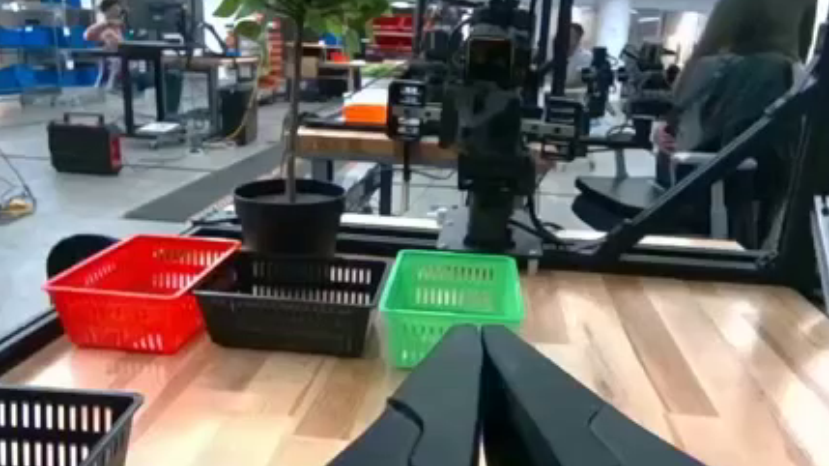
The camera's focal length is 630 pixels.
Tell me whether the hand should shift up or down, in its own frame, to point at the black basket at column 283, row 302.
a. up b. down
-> b
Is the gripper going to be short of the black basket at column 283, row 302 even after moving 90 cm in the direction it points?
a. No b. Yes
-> a
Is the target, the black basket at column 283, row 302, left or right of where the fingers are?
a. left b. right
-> a
